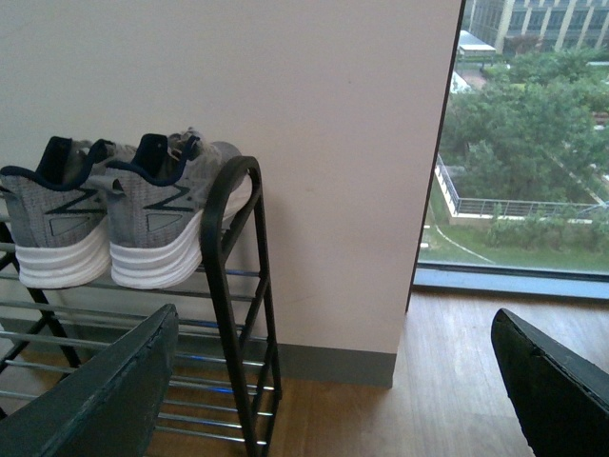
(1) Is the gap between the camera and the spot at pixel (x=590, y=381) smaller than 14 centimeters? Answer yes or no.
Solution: Yes.
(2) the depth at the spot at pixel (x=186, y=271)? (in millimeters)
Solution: Around 365 millimeters.
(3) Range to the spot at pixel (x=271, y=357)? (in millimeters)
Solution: Around 734 millimeters.
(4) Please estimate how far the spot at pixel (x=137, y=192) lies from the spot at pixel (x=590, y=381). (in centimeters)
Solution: Around 33.1 centimeters.
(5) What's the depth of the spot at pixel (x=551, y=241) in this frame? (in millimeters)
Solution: Around 1080 millimeters.
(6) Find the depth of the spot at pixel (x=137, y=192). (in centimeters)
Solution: Around 32.8 centimeters.
